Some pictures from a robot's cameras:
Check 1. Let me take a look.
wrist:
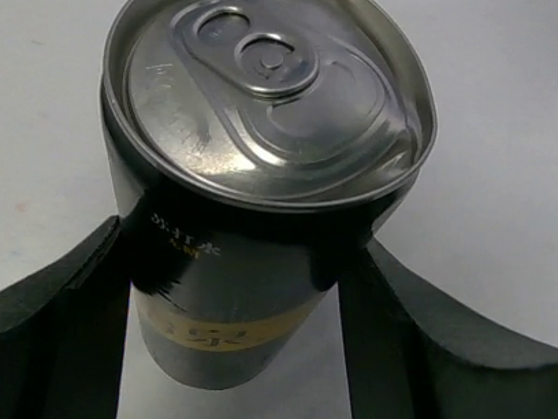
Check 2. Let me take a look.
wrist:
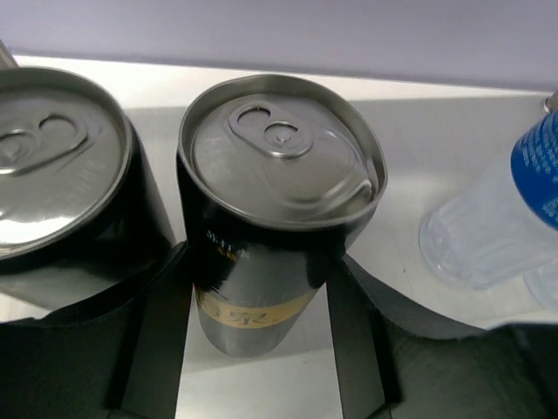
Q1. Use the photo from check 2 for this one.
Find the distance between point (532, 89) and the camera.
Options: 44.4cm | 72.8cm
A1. 44.4cm

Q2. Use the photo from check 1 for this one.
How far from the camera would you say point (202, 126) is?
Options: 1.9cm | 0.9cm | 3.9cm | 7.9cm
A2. 7.9cm

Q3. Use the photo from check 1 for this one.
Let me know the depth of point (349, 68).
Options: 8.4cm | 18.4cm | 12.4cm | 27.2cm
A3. 8.4cm

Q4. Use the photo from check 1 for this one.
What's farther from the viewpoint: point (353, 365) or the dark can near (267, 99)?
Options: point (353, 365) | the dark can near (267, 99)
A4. point (353, 365)

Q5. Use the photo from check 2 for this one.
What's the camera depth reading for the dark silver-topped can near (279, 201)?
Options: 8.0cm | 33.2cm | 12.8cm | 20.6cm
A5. 8.0cm

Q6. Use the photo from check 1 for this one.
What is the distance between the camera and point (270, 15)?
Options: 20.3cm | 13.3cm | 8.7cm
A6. 8.7cm

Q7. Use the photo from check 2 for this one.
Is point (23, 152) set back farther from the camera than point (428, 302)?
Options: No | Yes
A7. No

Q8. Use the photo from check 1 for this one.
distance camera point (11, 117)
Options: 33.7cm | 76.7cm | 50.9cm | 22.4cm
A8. 22.4cm

